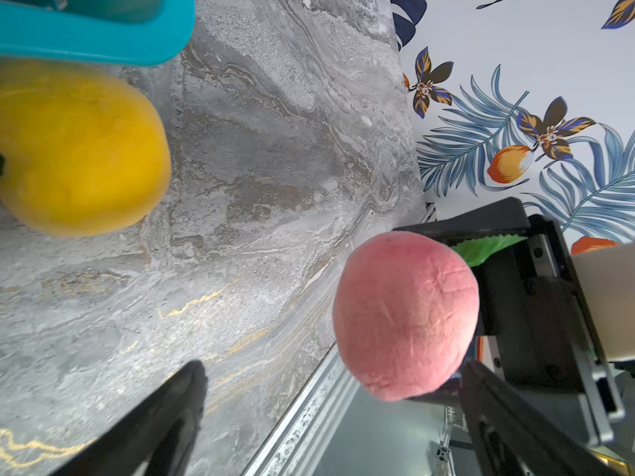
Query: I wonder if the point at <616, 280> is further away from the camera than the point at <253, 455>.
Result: No.
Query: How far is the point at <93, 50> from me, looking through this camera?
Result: 0.093 meters.
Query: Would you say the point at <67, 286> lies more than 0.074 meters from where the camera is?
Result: Yes.
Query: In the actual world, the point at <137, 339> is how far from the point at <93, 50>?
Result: 0.169 meters.
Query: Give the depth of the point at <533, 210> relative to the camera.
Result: 0.557 meters.
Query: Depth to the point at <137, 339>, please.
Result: 0.197 meters.
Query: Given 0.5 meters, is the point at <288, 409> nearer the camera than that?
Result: Yes.
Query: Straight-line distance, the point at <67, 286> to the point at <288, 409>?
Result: 0.230 meters.
